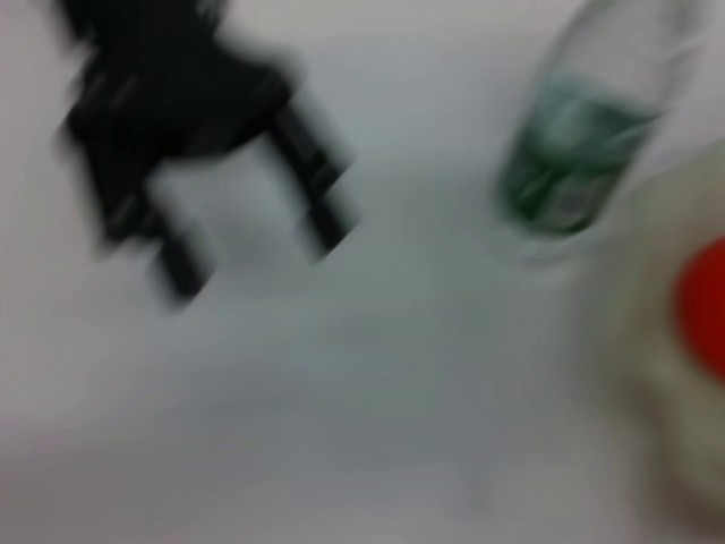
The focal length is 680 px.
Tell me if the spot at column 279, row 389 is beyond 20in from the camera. no
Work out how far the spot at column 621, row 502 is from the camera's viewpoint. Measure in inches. 12.4in
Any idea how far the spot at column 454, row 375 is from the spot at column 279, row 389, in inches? 3.4in
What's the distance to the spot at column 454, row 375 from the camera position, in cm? 33.8cm
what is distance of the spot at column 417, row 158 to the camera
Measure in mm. 404mm
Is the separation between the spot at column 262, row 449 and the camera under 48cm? yes
